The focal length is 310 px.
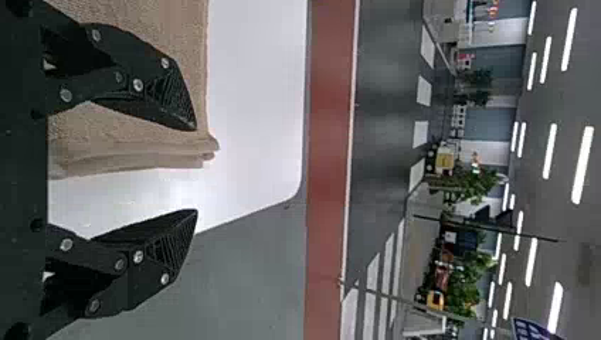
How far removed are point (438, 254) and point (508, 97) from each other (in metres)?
7.084

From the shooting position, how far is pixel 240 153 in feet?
1.318

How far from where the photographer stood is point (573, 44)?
6.393 meters

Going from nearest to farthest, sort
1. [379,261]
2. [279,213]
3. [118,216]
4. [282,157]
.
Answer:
1. [118,216]
2. [282,157]
3. [279,213]
4. [379,261]

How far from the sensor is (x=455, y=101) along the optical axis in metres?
13.351

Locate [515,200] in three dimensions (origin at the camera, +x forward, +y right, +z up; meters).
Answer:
(10.689, 7.358, -1.115)

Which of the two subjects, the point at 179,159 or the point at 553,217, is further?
the point at 553,217

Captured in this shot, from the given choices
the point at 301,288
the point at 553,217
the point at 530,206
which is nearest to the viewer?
the point at 301,288

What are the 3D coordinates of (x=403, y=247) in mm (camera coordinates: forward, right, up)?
(6330, 2022, -1621)

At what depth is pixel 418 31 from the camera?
5.756 metres

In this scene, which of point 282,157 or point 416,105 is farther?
point 416,105

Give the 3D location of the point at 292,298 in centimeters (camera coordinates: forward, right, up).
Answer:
(234.6, -9.5, -99.1)

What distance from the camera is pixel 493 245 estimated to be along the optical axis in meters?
12.752

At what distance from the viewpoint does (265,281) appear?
1989 millimetres

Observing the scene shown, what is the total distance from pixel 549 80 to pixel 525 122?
2995mm

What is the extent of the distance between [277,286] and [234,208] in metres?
1.896

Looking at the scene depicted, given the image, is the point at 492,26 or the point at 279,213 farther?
the point at 492,26

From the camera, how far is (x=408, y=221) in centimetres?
645.8

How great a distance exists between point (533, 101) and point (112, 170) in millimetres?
12125

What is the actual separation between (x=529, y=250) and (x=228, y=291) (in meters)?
8.493

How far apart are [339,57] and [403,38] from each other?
8.468 ft

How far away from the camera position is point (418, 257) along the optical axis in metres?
8.452

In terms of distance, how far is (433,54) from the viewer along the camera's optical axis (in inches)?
295.34
